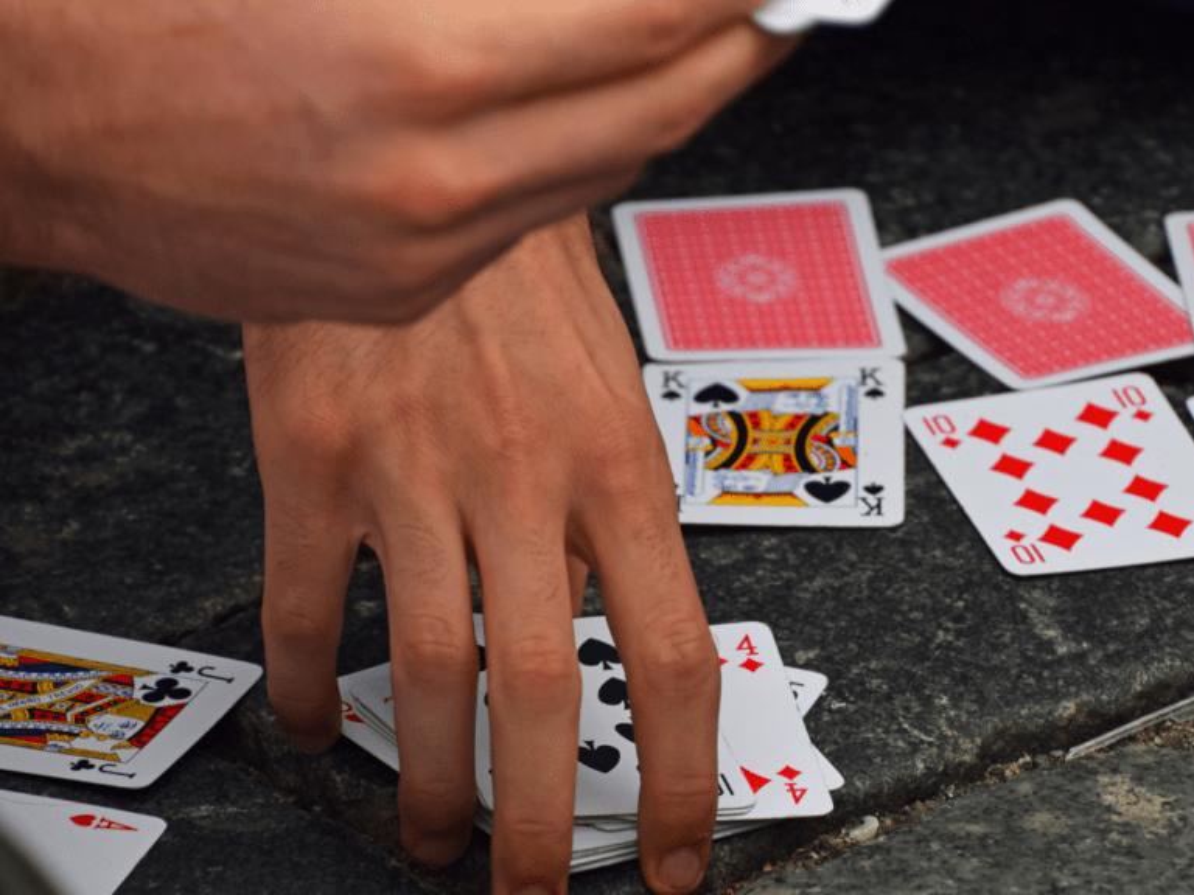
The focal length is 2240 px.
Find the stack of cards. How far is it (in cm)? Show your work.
Pixel: (607, 743)
Opposite edges: (344, 732), (837, 771)
Size in pixels = √((837 - 344)² + (771 - 732)²) = 495 px
Physical size ≈ 10.2 cm
Depth = focal length · physical size / size in pixels = 2240 · 10.2 / 495 = 46.2 cm
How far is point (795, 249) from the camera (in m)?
0.643
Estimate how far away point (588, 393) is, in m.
0.412
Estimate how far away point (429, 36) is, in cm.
28.7
